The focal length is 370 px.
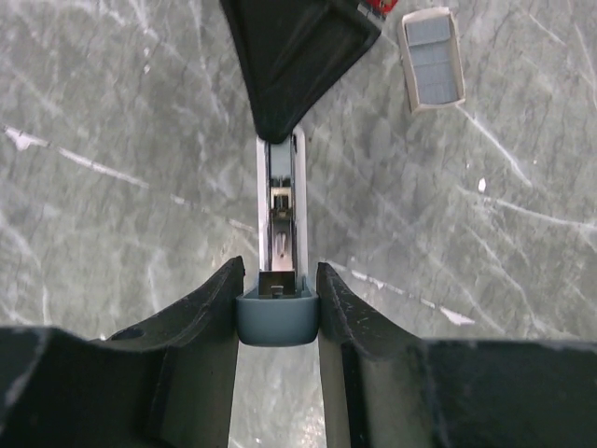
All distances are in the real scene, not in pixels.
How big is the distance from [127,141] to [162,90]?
39 millimetres

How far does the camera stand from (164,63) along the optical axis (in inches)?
9.04

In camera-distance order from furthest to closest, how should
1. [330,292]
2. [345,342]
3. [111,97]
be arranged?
[111,97] > [330,292] > [345,342]

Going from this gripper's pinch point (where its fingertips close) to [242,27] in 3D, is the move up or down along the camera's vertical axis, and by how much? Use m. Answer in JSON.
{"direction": "up", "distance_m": 0.100}

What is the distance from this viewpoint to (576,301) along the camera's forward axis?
0.783 feet

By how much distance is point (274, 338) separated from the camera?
112 mm

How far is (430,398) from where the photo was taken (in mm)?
37

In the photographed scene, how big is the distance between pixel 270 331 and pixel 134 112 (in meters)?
0.184

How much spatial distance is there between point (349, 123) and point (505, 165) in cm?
10.5

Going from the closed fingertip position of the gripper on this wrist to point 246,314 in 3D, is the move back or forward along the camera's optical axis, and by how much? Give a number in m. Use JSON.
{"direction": "back", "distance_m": 0.036}

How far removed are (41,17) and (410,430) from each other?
0.976ft

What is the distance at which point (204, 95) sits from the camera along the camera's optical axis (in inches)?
9.07

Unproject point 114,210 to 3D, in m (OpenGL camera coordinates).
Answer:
(-0.116, 0.010, -0.231)

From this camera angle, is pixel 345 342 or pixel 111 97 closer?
pixel 345 342

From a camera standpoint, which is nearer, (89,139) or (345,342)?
(345,342)

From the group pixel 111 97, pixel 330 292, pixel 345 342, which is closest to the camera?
pixel 345 342

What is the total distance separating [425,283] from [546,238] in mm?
85

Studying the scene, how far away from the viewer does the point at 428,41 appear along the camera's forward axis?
0.226 metres

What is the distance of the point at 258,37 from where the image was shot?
0.508 feet

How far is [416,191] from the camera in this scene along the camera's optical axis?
0.235 metres

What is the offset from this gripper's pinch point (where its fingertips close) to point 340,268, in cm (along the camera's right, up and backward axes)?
(3.4, -0.9, -8.5)

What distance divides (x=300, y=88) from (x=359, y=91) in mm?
75

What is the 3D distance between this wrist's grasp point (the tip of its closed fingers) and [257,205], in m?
0.090

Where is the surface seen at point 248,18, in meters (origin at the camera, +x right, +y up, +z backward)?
(-0.020, 0.086, -0.150)

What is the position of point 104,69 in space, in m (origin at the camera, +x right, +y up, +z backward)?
(-0.122, 0.099, -0.229)

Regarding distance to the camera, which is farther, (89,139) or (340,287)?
(89,139)

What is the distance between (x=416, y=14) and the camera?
0.724 ft
